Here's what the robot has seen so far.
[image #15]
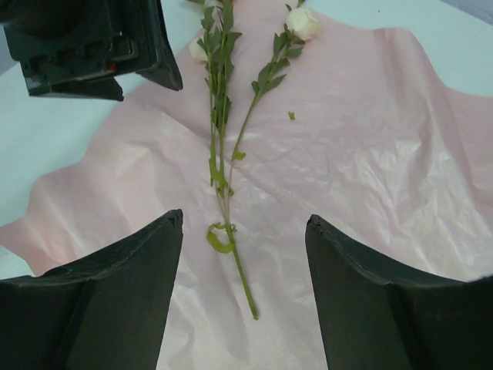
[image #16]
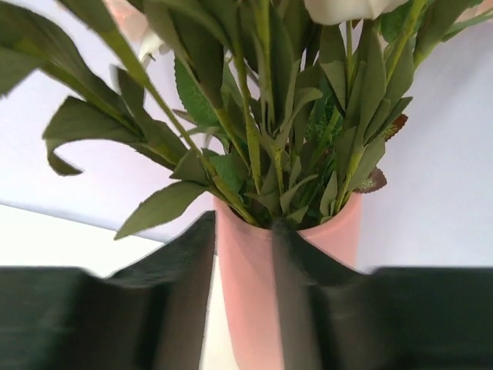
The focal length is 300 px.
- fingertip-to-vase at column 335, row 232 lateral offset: 4.8 centimeters to the right
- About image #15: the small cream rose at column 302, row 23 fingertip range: 37.3 centimeters
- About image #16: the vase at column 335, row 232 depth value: 15.5 centimeters
